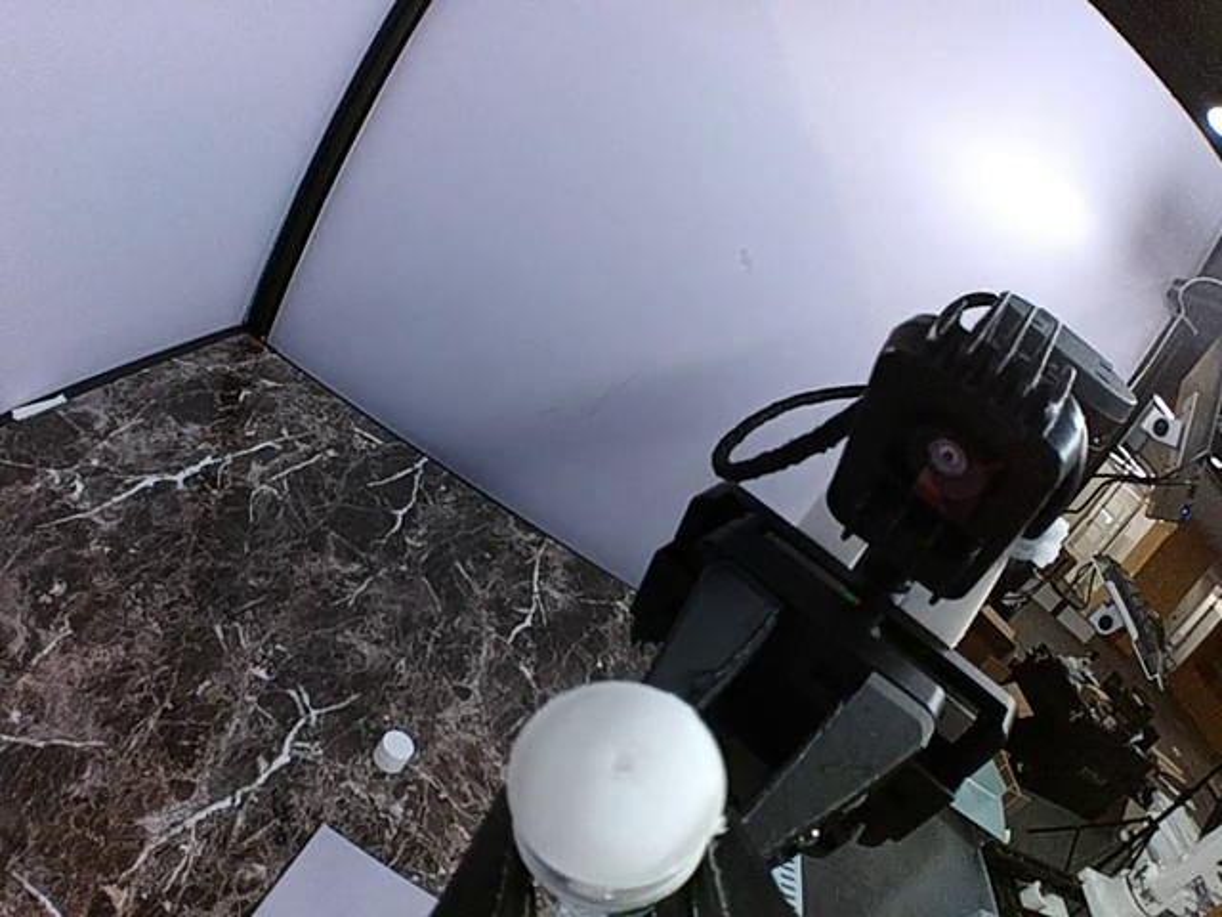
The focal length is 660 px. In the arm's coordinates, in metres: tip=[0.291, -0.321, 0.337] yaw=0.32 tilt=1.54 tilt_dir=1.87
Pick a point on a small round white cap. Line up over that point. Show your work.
Small round white cap: pixel (617, 768)
Spot straight below the gripper: below the image
Gap right in the image: about -0.020 m
Gap up in the image: about -0.021 m (as if seen from straight overhead; perspective puts the point's pixel above the landing spot)
Image right, in the arm's axes = (cos(yaw), sin(yaw)) = (cos(0.32), sin(0.32)) = (0.949, 0.315)
Image up, in the arm's axes = (-sin(yaw), cos(yaw)) = (-0.315, 0.949)
Move = gap right * image right + gap up * image up = -0.020 * (0.949, 0.315) + (-0.021) * (-0.315, 0.949) = (-0.012, -0.026) m
New position = tip + move = (0.291, -0.321) + (-0.012, -0.026) = (0.279, -0.347) m
Length of the move = sqrt((-0.012)^2 + (-0.026)^2) = 0.029 m
Lined up to begin with (within 0.02 m)? 0.029 >= 0.02, so no
